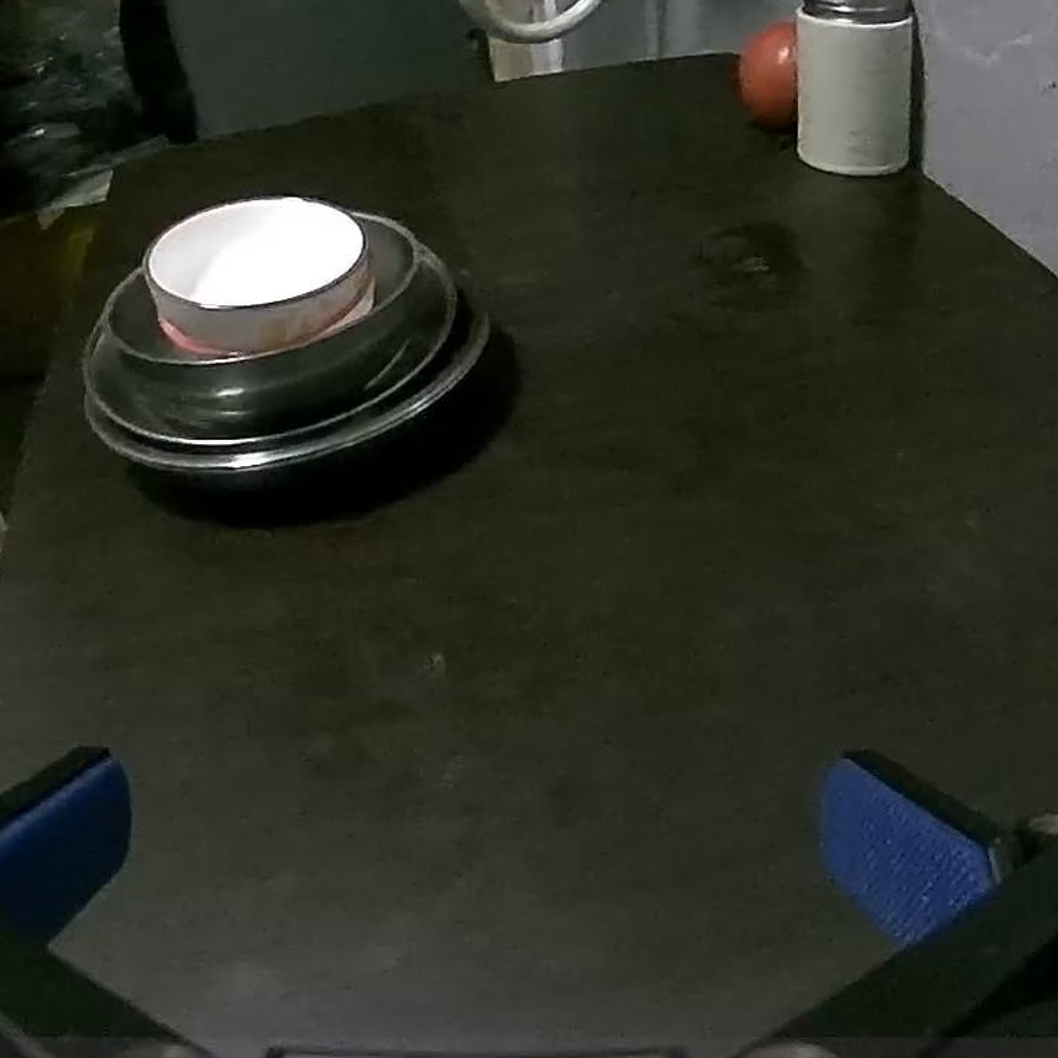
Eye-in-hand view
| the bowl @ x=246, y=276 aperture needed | 81 mm |
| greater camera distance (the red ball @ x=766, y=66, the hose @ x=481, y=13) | The hose |
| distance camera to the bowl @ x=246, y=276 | 388 mm |
